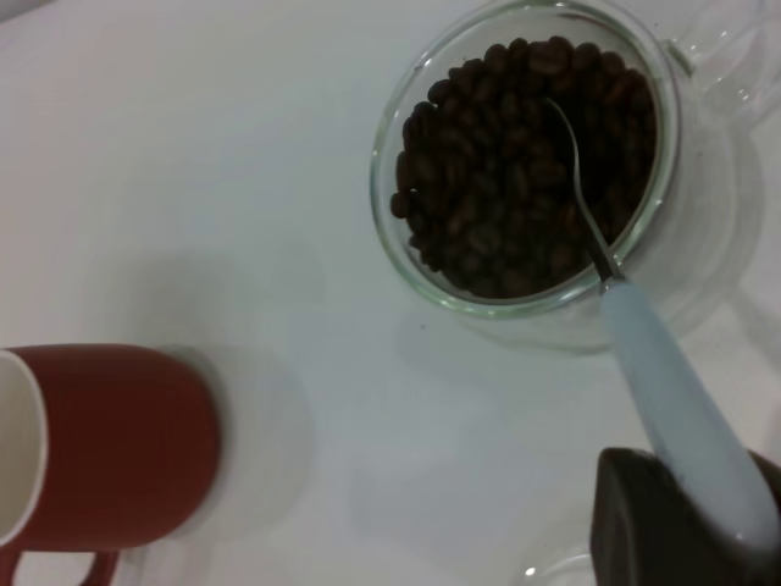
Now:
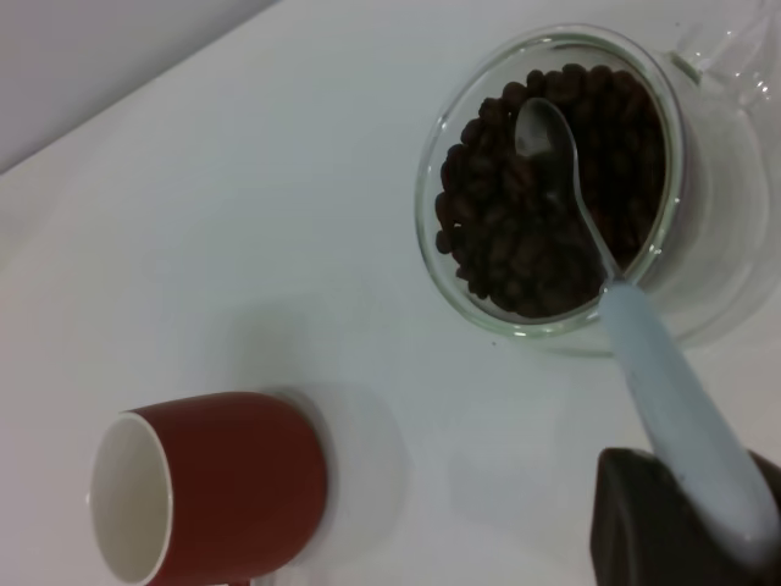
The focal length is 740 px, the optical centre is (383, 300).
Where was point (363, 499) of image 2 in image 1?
[257, 475]
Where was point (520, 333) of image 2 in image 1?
[473, 314]
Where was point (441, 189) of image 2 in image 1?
[402, 148]
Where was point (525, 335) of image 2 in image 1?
[478, 316]
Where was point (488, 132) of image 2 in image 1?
[458, 96]
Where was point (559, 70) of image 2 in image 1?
[545, 41]
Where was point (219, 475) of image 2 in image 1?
[102, 433]
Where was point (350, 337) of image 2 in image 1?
[266, 302]
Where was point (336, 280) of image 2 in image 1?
[257, 239]
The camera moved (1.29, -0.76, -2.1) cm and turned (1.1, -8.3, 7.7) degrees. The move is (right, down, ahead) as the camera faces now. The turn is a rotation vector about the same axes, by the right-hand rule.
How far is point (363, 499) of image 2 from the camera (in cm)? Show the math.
Same point in image 1: (257, 475)
Lens distortion: small
Corrected for the turn = (257, 475) rotated by (-1.1, 8.3, -7.7) degrees = (390, 496)
Parallax in x = 390 − 363 = 27 px
Pixels from centre = 390 − 383 = 7 px
Depth = (focal length × move right − pixels from centre × move ahead) ÷ parallax = (740 × 1.29 − 7 × (-2.1)) ÷ 27 = (954.6 − (-14.7)) ÷ 27 = 969.3 ÷ 27 = 35.9 cm
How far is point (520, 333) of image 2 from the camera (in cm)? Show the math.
Same point in image 1: (473, 314)
Lens distortion: small
Corrected for the turn = (473, 314) rotated by (-1.1, 8.3, -7.7) degrees = (586, 309)
Parallax in x = 586 − 520 = 66 px
Pixels from centre = 586 − 383 = 203 px
Depth = (focal length × move right − pixels from centre × move ahead) ÷ parallax = (740 × 1.29 − 203 × (-2.1)) ÷ 66 = (954.6 − (-426.3)) ÷ 66 = 1380.9 ÷ 66 = 20.9 cm
